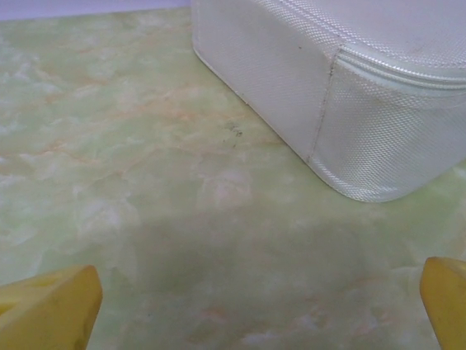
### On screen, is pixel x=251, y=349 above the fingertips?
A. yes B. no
B. no

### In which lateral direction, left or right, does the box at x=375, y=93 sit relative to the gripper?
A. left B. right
B. right

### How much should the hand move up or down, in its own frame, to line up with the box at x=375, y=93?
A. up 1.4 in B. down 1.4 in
A. up 1.4 in

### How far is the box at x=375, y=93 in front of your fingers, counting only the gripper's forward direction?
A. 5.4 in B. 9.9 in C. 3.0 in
C. 3.0 in

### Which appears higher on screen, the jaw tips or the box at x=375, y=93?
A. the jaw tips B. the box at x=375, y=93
B. the box at x=375, y=93

